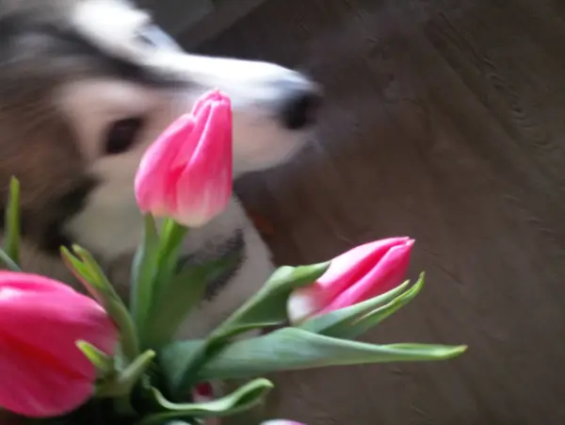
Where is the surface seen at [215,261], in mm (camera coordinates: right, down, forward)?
(-48, 35, 470)

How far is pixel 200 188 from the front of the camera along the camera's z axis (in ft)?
1.17

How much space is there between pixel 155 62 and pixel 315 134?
0.70 metres

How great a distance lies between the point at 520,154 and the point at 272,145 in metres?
0.77

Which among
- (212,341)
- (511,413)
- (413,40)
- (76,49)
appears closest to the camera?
(212,341)

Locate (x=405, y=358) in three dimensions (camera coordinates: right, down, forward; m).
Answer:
(0.07, 0.08, 0.37)

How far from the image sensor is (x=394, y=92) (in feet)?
4.72

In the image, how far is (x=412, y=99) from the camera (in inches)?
56.2

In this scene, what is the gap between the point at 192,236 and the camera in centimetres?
85

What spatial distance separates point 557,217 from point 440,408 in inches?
17.7

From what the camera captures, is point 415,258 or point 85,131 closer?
point 85,131

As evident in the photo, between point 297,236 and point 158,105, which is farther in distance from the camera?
point 297,236

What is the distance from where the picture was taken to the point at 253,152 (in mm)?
765

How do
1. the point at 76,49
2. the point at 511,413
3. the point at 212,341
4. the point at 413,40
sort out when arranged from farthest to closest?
1. the point at 413,40
2. the point at 511,413
3. the point at 76,49
4. the point at 212,341

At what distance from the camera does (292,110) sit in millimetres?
769

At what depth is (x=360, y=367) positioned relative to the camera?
1172mm

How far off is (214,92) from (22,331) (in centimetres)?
15

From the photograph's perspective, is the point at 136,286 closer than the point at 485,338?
Yes

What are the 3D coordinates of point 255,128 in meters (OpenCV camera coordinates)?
(-0.03, -0.10, 0.75)

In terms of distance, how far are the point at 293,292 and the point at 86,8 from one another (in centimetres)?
48

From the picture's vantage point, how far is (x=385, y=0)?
5.07ft

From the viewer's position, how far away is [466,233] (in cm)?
129

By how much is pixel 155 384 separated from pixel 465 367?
0.86 meters
